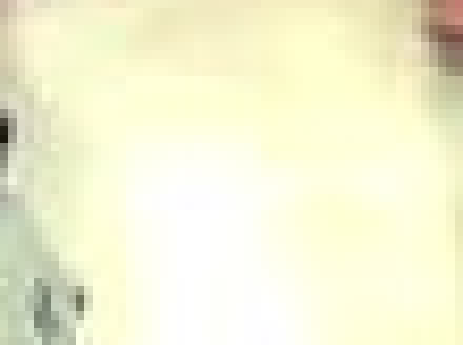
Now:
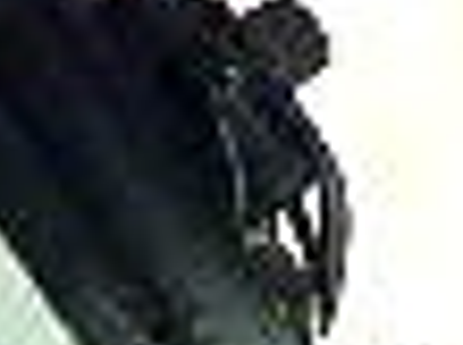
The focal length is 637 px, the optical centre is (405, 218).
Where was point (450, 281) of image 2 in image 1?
out of view
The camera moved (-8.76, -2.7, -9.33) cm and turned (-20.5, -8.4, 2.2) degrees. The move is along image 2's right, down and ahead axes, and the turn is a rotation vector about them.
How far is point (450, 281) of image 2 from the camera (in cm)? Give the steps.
Same point in image 1: out of view, so can't triangulate
Depth by eye: about 36.8 cm
